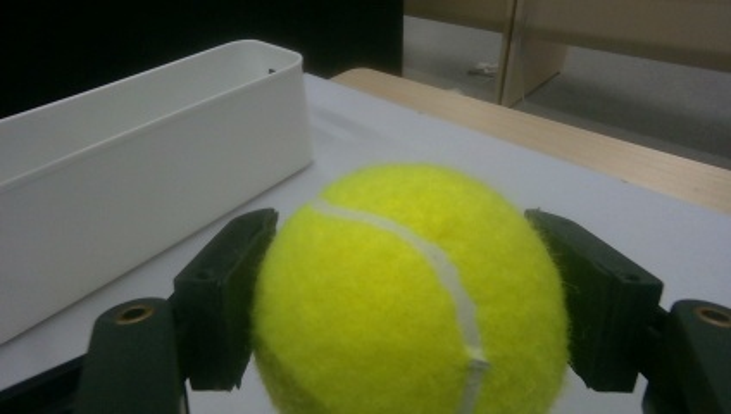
Input: What's the distance from my viewpoint to the spot at pixel (440, 395)?
Output: 2.4 inches
Input: how far between the spot at pixel (674, 316) and the spot at pixel (419, 290)
Output: 1.7 inches
Input: Given the spot at pixel (568, 156) and the spot at pixel (409, 318), return the one farther from the camera.
Output: The spot at pixel (568, 156)
Input: Calculate the distance from the spot at pixel (195, 118) to the spot at pixel (568, 156).
Output: 12.8 inches
